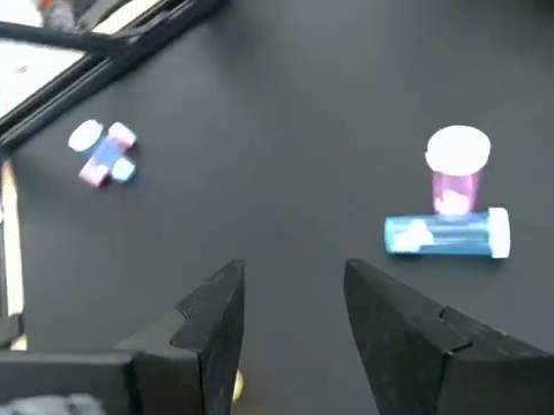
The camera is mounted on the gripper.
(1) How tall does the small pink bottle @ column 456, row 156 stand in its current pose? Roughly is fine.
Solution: Roughly 61 mm
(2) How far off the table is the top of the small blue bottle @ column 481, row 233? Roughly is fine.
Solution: Roughly 22 mm
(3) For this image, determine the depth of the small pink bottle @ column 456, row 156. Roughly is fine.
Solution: Roughly 183 mm
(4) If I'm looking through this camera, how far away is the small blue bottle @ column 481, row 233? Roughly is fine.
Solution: Roughly 199 mm
